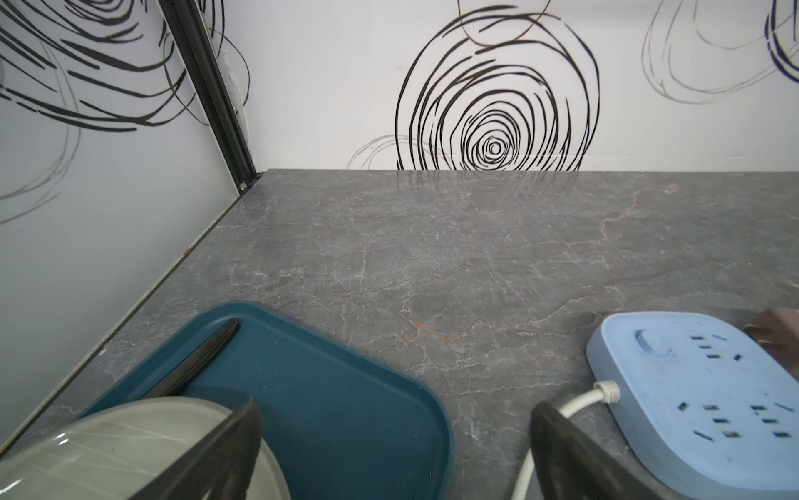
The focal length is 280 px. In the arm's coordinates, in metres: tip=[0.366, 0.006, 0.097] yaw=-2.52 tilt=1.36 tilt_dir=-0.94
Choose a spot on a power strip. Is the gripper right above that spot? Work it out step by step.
Power strip: at (705, 410)
Going straight down, the gripper lands at: (402, 488)
Gap right in the picture ≈ 0.168 m
Gap up in the picture ≈ 0.026 m
Picture right, in the arm's axes = (cos(yaw), sin(yaw)) = (cos(-2.52), sin(-2.52)) = (-0.813, -0.582)
Picture up, in the arm's axes = (-sin(yaw), cos(yaw)) = (0.582, -0.813)
Move = gap right * picture right + gap up * picture up = 0.168 * (-0.813, -0.582) + 0.026 * (0.582, -0.813) = (-0.121, -0.119) m
Target = tip + move = (0.366, 0.006) + (-0.121, -0.119) = (0.245, -0.113) m
Distance to move = sqrt((-0.121)^2 + (-0.119)^2) = 0.170 m
Lined up (within 0.02 m)? 0.170 >= 0.02, so no
